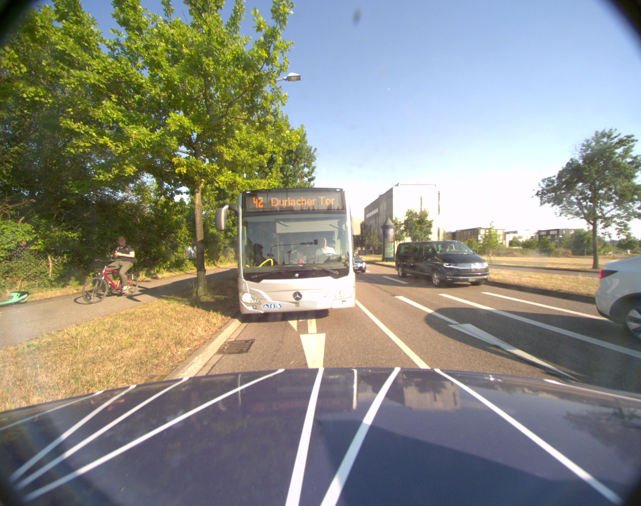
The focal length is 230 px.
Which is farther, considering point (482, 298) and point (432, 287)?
point (432, 287)

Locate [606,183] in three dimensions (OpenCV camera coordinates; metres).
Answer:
(20.31, -5.14, 16.09)

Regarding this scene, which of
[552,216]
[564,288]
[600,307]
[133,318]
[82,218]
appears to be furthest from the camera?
[552,216]

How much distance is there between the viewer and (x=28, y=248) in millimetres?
6771

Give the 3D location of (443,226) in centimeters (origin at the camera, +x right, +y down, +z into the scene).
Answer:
(4230, -1013, 7801)

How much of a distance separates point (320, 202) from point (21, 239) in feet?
28.5

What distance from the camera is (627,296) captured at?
11.5 feet

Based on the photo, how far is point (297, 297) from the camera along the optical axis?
4455 millimetres

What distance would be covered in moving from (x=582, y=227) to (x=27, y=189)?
3443 cm

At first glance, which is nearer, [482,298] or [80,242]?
[482,298]

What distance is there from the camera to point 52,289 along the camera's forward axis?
714 centimetres

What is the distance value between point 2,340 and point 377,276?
1387 centimetres

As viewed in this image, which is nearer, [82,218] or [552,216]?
[82,218]

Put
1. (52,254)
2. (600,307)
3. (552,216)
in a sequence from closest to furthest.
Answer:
1. (600,307)
2. (52,254)
3. (552,216)

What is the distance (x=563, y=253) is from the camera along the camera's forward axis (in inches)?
2174

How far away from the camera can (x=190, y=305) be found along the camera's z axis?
619cm

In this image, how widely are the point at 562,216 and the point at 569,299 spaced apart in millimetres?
21565

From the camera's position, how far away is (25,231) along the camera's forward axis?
6.39 m

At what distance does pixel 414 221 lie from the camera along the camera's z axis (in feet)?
151

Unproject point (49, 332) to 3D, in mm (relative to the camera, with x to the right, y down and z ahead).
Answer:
(-5278, 1495, 4366)

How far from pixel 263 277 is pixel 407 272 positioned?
29.2 ft

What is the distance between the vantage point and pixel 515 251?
5756cm

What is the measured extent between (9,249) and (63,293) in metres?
1.94
